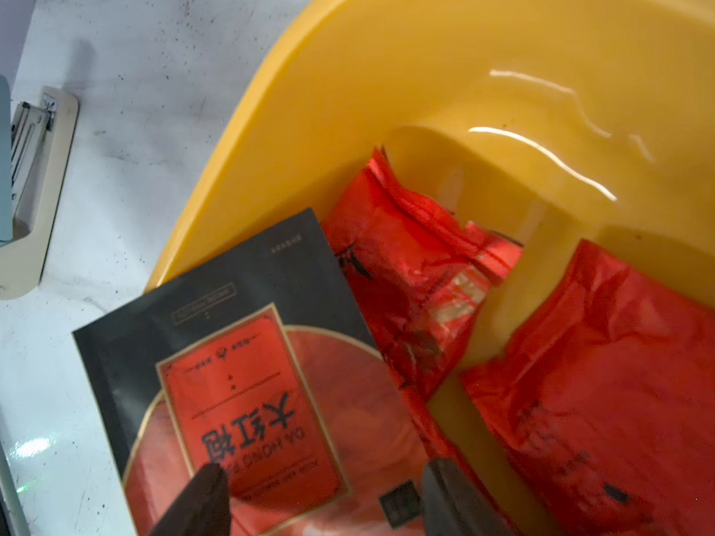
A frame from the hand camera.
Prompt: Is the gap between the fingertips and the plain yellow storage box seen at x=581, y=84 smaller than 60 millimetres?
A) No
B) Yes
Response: A) No

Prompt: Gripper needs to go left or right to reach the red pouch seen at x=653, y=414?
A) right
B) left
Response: A) right

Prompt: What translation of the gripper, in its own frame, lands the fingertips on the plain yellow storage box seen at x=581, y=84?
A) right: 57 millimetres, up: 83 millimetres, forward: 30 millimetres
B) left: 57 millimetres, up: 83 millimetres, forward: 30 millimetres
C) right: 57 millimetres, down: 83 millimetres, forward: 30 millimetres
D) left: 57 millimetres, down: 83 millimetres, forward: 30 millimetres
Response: A) right: 57 millimetres, up: 83 millimetres, forward: 30 millimetres

